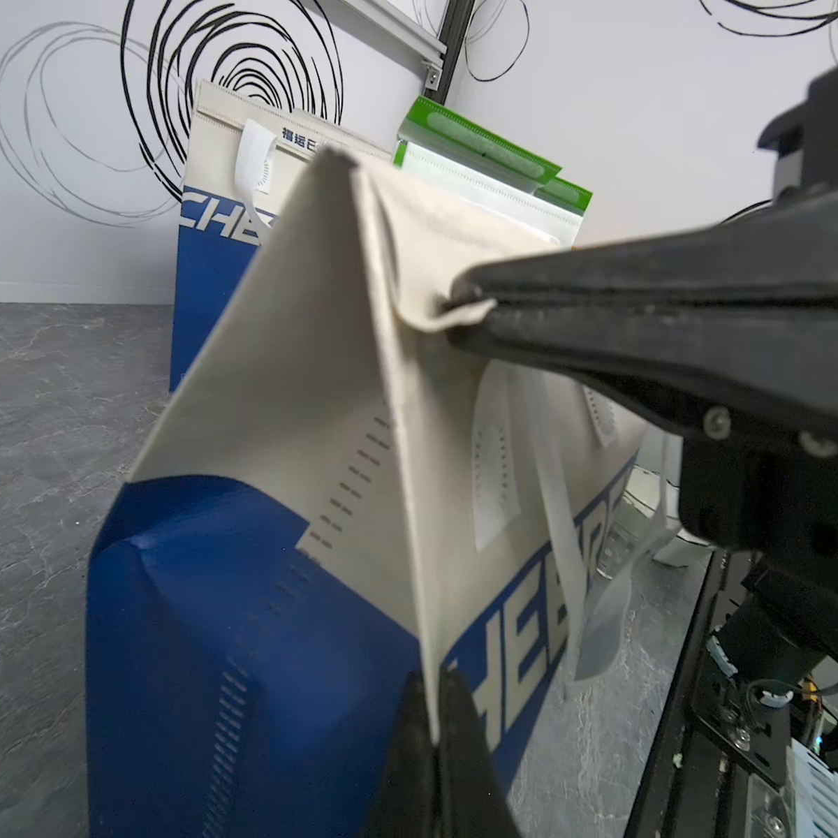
The bag at (253, 141): lateral and vertical shift needed to align the TCP? Use a full sentence. -> To point right at the bag at (253, 141), I need to shift 0.152 meters to the left and 0.109 meters up.
What is the forward (approach-axis) distance from the jaw tips to the bag at (253, 141)? Use a full sentence. -> Depth-wise, along the approach, the bag at (253, 141) lies in front of the fingers by 0.393 meters.
